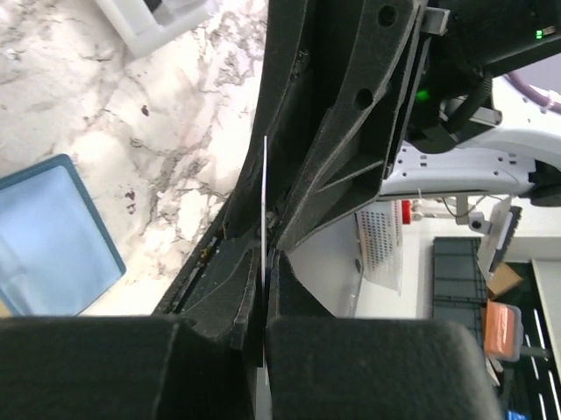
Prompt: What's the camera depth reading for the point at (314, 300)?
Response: 0.089 m.

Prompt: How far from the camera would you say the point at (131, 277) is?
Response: 0.291 m.

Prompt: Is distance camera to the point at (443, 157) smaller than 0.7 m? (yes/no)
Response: Yes.

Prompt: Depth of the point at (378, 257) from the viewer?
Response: 1.016 m.

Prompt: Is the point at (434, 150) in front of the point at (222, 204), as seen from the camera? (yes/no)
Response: Yes.

